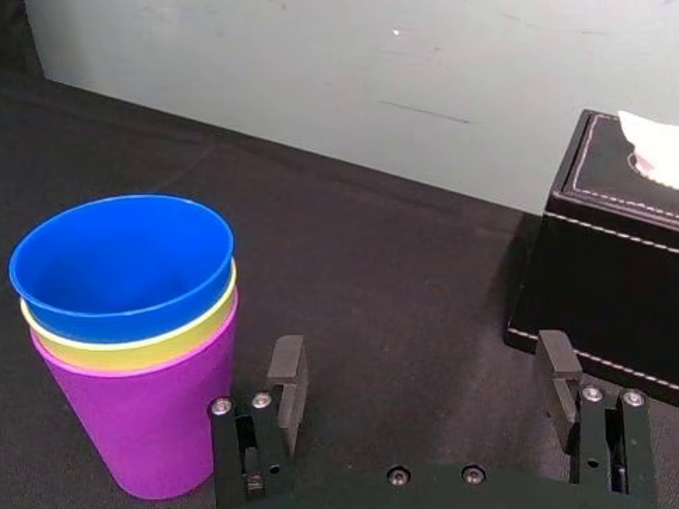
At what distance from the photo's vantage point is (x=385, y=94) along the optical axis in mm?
690

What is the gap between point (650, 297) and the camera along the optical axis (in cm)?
23.9

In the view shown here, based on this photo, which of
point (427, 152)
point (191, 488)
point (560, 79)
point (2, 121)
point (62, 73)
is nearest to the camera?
point (191, 488)

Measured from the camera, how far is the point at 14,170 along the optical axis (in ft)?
1.36

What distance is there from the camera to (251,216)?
0.38 m

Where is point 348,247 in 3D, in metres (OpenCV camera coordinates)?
(0.006, -0.005, 0.359)

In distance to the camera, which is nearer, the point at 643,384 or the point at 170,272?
the point at 170,272

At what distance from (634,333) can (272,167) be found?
0.940ft

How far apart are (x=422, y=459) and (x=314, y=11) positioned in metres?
0.59

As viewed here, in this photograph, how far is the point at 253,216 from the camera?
0.38 metres

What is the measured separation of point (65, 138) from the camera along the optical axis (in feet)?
1.51

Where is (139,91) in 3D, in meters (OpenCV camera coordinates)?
(-0.315, -0.258, 0.890)

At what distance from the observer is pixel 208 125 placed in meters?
0.49

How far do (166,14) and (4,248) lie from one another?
561mm

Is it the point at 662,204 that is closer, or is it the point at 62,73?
the point at 662,204

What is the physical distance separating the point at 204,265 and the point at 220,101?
0.67 m

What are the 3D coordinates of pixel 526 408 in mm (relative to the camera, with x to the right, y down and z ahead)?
(90, 74, 260)

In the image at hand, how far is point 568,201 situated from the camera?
234 millimetres

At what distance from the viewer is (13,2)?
0.73 metres

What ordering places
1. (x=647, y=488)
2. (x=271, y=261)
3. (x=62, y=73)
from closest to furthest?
(x=647, y=488) < (x=271, y=261) < (x=62, y=73)

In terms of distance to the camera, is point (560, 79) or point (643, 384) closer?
point (643, 384)

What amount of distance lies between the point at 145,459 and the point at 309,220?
21.3 cm

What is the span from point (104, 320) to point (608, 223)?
0.648 ft
